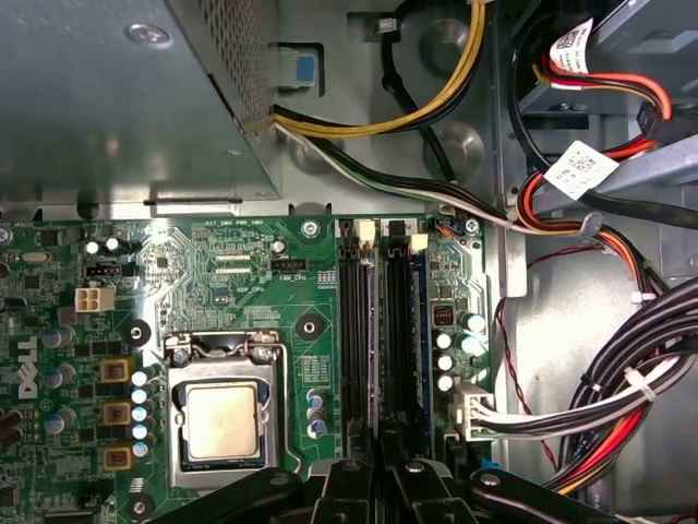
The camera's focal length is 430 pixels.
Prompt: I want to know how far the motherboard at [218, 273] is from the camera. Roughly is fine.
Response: 19 centimeters

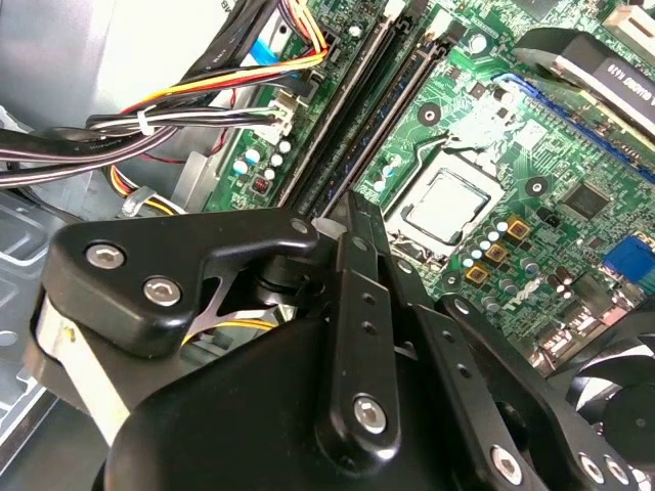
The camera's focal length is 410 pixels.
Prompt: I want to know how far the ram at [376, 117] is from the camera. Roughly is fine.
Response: 21 centimeters

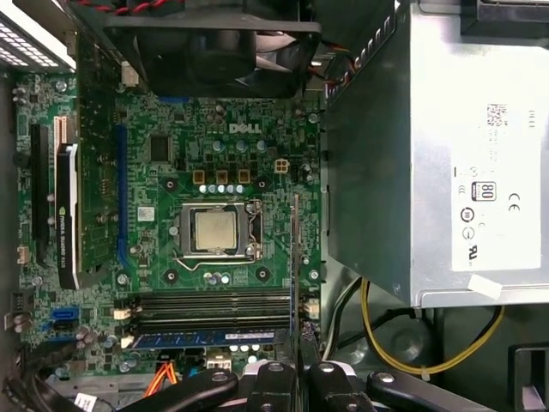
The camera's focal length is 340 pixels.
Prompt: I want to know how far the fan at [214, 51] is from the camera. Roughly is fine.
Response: 17 centimeters

